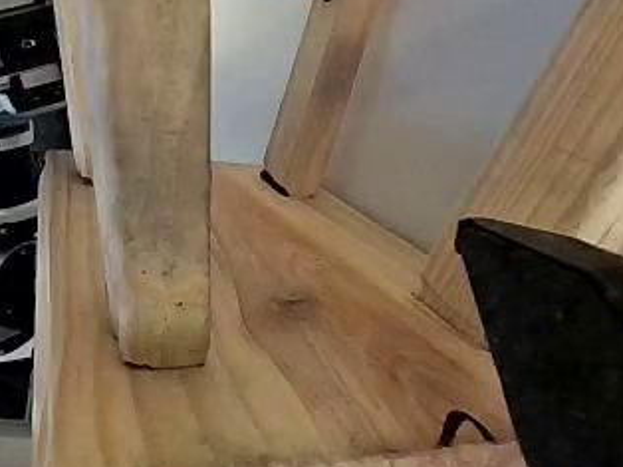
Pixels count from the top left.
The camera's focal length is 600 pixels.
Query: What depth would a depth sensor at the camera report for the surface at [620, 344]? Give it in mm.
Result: 70 mm
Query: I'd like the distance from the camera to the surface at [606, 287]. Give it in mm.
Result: 75 mm
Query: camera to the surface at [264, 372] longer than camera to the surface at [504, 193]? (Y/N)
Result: N
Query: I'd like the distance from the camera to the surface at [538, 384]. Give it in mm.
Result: 84 mm
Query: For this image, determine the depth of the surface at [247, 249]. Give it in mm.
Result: 211 mm
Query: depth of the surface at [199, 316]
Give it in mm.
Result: 116 mm
